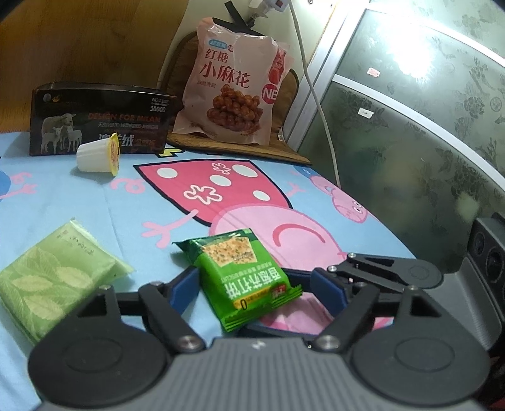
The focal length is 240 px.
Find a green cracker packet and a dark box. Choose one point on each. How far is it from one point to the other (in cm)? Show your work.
Green cracker packet: at (246, 278), depth ~ 15.2 cm
Dark box: at (98, 120), depth ~ 21.8 cm
Offset in the image plane ~ 24.4 cm
Depth offset = 21.8 - 15.2 = 6.6 cm
Straight-line distance = sqrt(offset in the image plane**2 + depth offset**2) = sqrt(24.4**2 + 6.6**2) = 25.3 cm
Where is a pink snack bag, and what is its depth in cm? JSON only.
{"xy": [234, 85], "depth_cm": 38.0}
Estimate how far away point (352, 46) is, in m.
0.478
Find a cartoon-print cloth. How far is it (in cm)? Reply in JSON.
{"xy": [94, 202], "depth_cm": 17.3}
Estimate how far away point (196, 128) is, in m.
0.408
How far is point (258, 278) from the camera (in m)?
0.156
